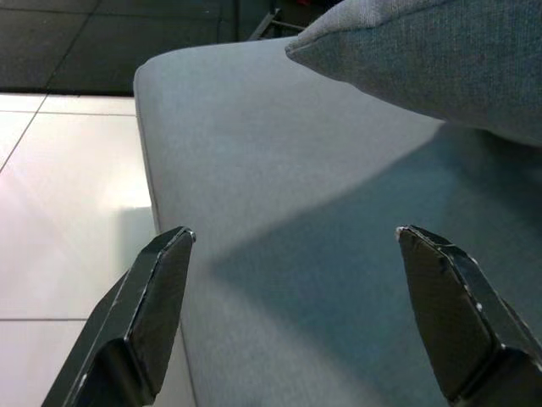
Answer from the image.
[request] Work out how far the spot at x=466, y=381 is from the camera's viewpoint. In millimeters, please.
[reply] Roughly 74 mm
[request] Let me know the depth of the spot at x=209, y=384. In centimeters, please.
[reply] Roughly 23 cm
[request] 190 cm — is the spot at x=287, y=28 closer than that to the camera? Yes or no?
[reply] Yes
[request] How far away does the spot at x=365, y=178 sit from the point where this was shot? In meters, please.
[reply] Roughly 0.33 m
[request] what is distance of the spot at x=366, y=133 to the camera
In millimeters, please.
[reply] Roughly 378 mm
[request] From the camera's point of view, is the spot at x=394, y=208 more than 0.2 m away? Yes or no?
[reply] Yes
